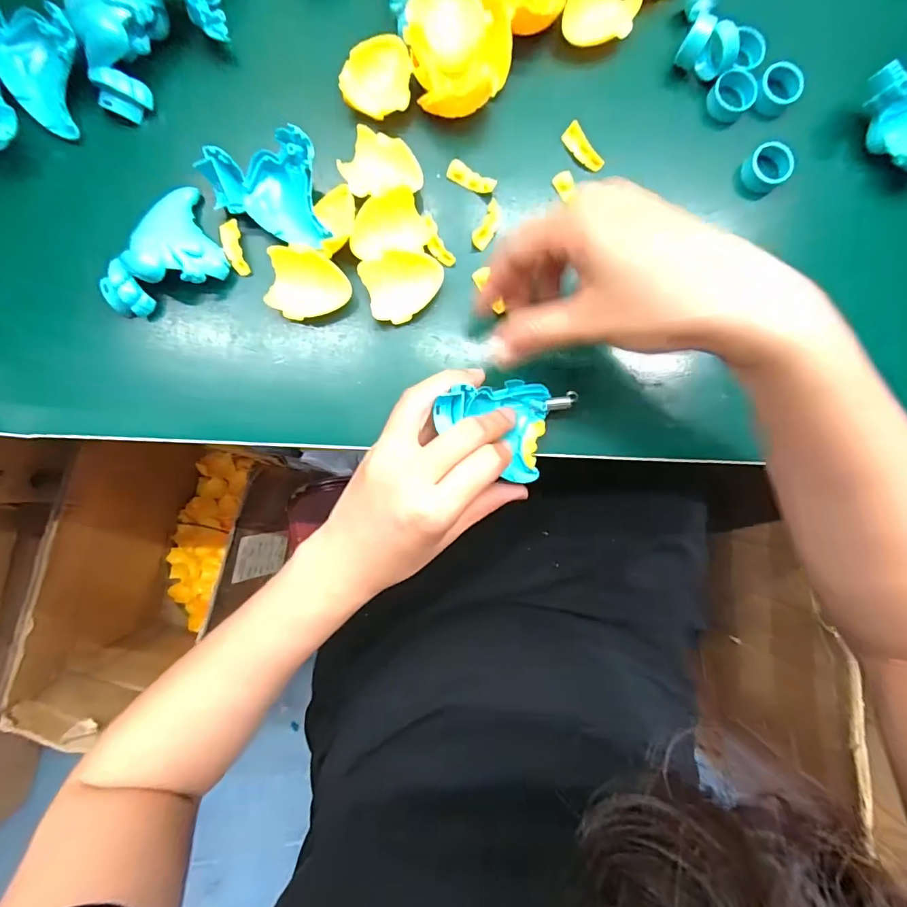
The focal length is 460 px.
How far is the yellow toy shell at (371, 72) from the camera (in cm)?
27.2
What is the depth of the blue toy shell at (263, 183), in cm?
25.6
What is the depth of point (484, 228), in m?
0.27
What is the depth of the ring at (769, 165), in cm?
28.5
